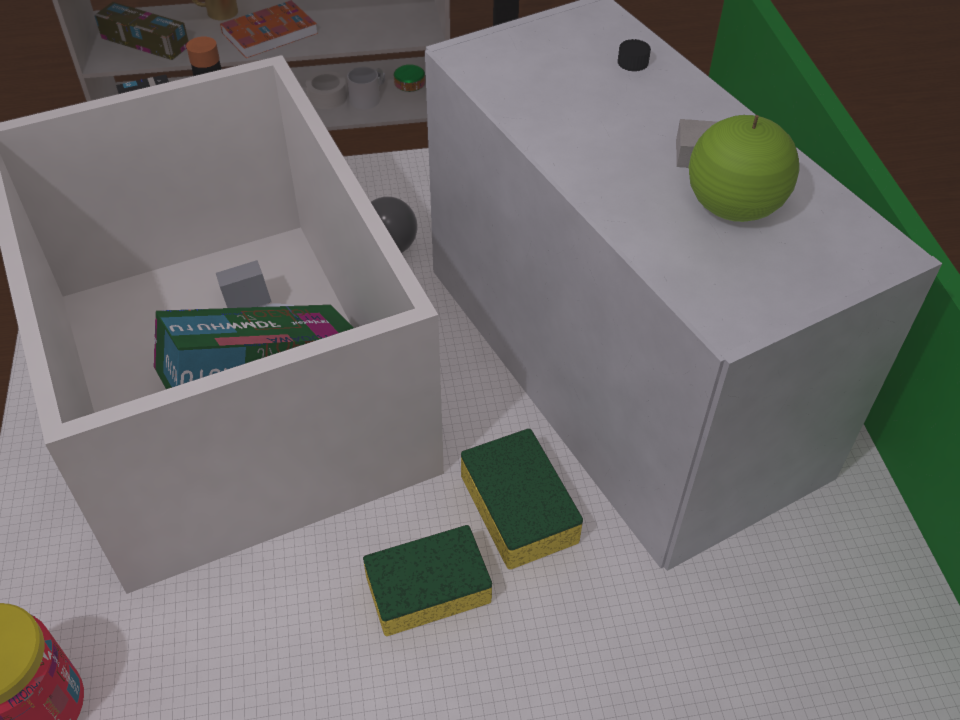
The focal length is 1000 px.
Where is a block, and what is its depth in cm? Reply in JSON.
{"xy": [243, 286], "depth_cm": 103.9}
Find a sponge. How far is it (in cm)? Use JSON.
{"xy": [427, 580], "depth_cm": 84.2}
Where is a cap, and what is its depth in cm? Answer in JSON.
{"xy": [634, 55], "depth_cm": 88.9}
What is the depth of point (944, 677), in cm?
82.5
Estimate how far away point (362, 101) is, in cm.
264.8
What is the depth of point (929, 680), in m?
0.824
